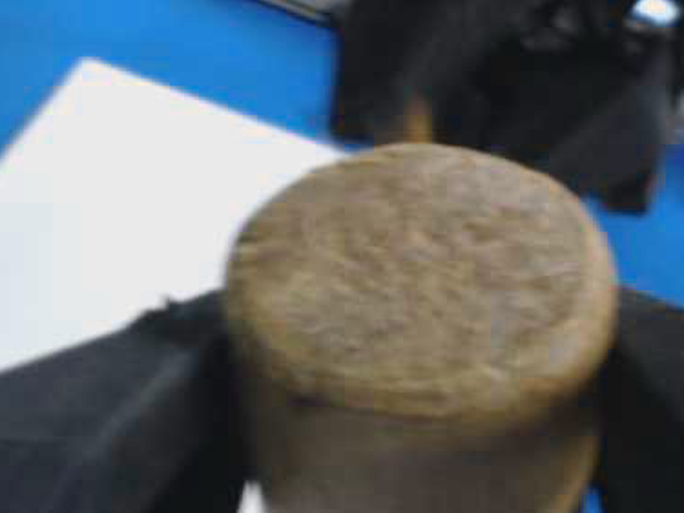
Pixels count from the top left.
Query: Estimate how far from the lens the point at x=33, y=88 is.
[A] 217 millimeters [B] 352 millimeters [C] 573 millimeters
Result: [C]
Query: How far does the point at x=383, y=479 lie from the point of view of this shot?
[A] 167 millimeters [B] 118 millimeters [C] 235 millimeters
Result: [B]
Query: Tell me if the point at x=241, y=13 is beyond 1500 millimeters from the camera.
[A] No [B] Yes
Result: [A]
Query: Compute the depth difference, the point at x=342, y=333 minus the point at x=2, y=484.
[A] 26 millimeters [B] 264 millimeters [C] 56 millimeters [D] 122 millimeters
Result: [A]
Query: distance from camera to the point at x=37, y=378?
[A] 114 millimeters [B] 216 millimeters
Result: [A]
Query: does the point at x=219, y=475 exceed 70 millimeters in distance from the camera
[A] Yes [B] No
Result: [A]
